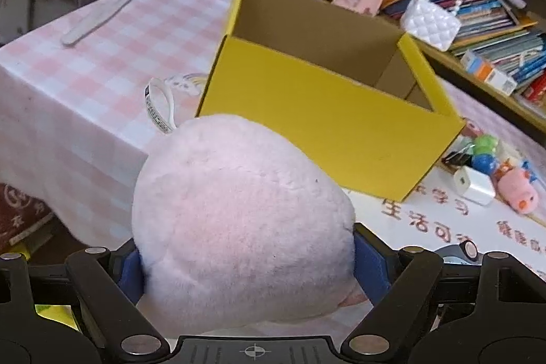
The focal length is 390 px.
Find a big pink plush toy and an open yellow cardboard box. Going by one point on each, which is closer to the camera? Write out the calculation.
Big pink plush toy: at (240, 220), depth ≈ 11.5 cm
Open yellow cardboard box: at (329, 111), depth ≈ 34.0 cm
Comparison: 11.5 < 34.0
Answer: big pink plush toy
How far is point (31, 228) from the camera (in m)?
0.864
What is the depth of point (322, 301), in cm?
12.5
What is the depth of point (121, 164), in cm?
35.1
